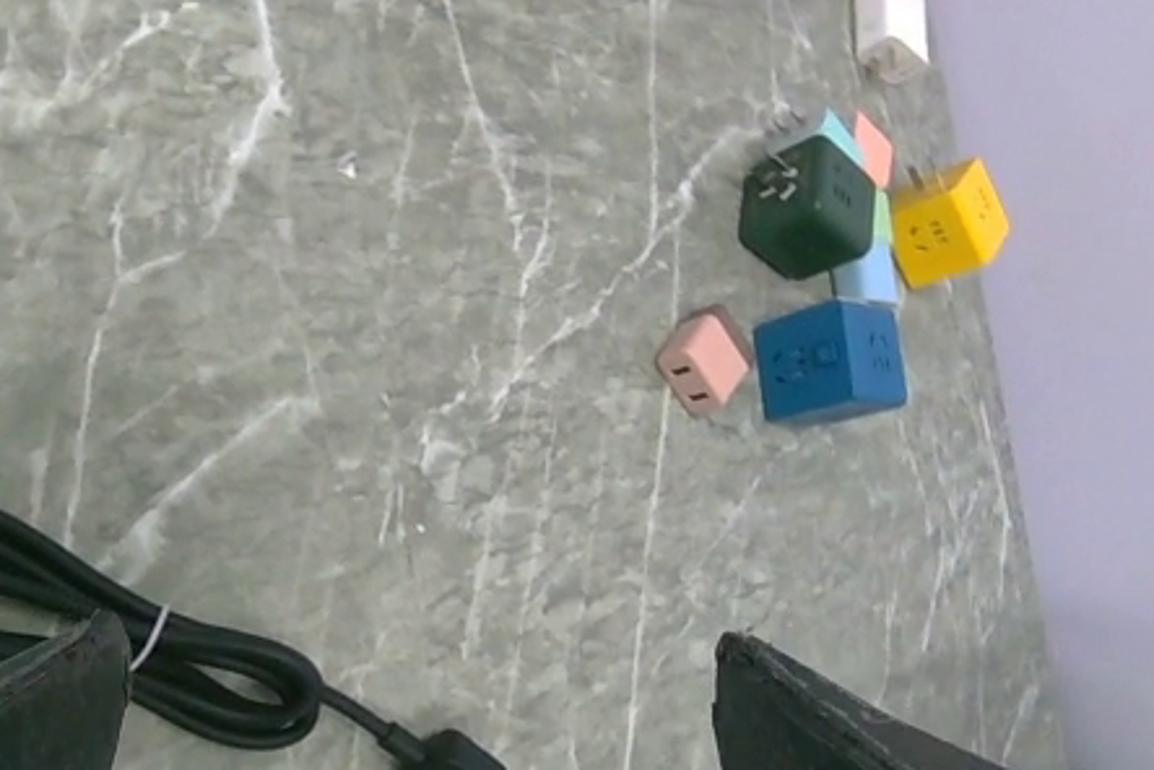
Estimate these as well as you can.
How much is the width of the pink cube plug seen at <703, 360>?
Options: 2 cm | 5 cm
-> 5 cm
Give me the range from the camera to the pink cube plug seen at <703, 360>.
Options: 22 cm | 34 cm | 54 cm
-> 54 cm
